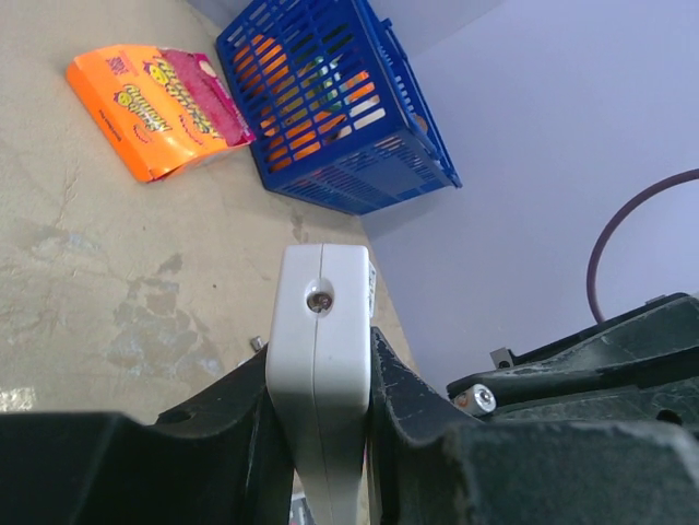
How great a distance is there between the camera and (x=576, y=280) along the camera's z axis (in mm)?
769

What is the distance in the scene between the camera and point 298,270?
0.292 feet

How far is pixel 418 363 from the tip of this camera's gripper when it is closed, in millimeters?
759

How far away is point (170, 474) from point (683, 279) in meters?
0.870

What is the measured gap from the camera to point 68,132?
0.307 meters

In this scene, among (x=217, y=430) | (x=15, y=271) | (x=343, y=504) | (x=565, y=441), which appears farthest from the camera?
(x=15, y=271)

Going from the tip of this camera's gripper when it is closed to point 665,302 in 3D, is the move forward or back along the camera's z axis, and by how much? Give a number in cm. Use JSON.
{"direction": "forward", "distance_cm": 3.7}

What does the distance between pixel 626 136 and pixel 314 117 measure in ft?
1.893

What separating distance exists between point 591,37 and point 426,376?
0.706 meters

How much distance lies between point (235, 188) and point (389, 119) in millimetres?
189

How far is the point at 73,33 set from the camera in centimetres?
35.0

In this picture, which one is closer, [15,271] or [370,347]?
[370,347]

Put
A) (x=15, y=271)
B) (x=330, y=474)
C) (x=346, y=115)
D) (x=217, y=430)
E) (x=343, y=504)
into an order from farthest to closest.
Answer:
(x=346, y=115) → (x=15, y=271) → (x=343, y=504) → (x=330, y=474) → (x=217, y=430)

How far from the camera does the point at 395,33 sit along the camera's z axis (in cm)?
78.9

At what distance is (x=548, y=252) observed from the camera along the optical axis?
2.578ft

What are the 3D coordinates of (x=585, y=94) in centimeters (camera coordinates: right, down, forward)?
(41.6, -31.0, 76.4)

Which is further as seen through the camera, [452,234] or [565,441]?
[452,234]

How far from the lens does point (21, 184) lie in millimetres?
261

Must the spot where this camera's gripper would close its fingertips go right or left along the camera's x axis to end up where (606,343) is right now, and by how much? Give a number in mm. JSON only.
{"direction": "right", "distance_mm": 111}

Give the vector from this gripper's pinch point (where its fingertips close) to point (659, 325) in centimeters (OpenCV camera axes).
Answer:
(13.6, 0.1, 3.0)

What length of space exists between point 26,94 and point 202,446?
34.7 cm

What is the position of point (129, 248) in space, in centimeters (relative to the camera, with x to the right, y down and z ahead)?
(-17.0, -1.3, 31.7)

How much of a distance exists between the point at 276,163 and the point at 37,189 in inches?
11.74

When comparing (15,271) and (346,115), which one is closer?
(15,271)

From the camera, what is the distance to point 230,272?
41.7 cm

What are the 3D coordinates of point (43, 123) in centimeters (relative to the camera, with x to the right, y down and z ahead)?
(-21.7, -9.9, 29.2)

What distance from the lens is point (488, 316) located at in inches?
32.50
